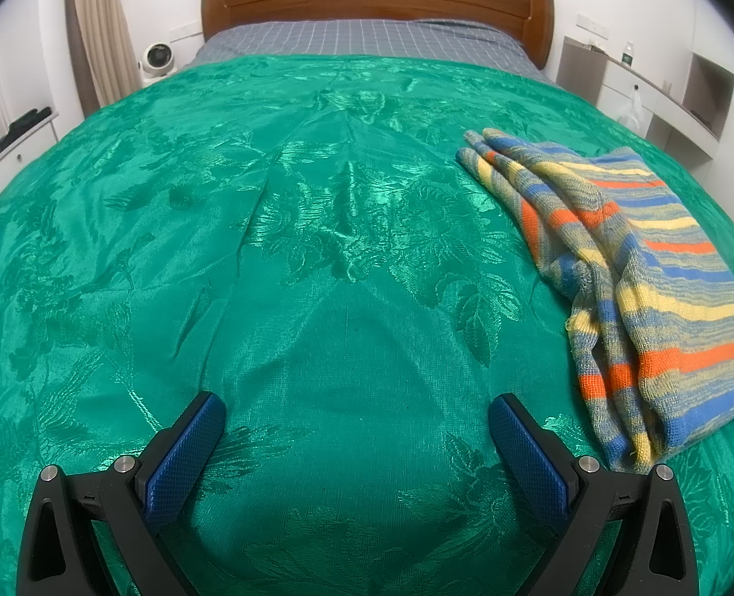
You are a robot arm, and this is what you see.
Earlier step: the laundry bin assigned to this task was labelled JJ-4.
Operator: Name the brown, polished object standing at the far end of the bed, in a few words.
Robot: A wooden headboard
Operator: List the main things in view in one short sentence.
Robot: A bed with a shiny green cover, a striped cloth, a grey checked pillow area, a wooden headboard, a white camera-like device, a curtain and some white furniture are in view.
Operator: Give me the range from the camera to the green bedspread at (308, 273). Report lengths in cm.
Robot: 12.3
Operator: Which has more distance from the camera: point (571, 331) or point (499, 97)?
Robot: point (499, 97)
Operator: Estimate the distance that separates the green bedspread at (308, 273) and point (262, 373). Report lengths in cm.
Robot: 4.5
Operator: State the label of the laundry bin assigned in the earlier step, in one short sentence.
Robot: The assigned laundry bin was labelled JJ-4.
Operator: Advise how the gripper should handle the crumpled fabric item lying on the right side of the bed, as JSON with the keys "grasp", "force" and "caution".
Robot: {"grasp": "pinch a raised fold between the two fingers", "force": "gentle but firm", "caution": "avoid pinching the bed cover underneath"}
